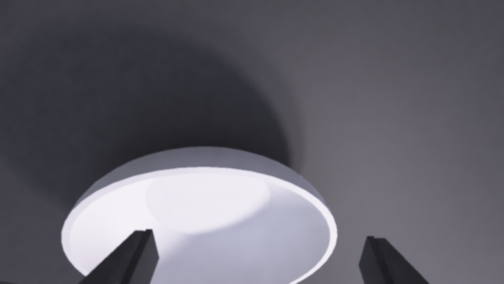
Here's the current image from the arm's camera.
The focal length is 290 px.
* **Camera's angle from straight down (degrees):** 42
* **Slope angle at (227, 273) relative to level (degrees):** 54
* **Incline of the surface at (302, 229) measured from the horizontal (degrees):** 49
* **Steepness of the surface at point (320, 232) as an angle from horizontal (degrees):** 71
